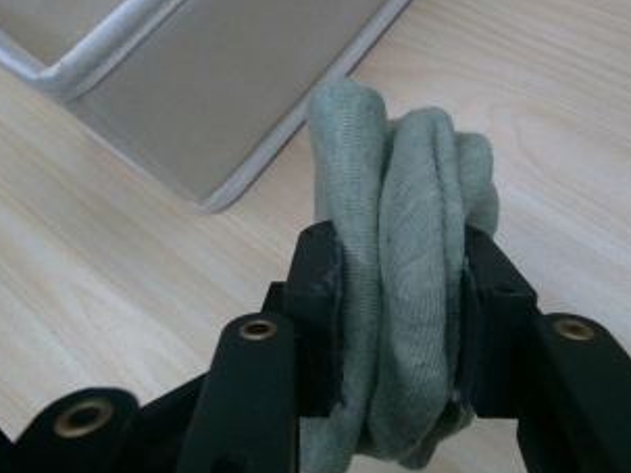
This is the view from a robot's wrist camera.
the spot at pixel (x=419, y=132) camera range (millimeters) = 94
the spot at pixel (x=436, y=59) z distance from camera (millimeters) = 235
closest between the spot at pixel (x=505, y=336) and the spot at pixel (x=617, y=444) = spot at pixel (x=617, y=444)
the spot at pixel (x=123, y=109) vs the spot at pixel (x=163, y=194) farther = spot at pixel (x=163, y=194)
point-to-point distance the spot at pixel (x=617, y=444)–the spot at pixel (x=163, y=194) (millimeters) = 228
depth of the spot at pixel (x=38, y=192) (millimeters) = 257
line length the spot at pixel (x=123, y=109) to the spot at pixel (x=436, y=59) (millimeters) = 159
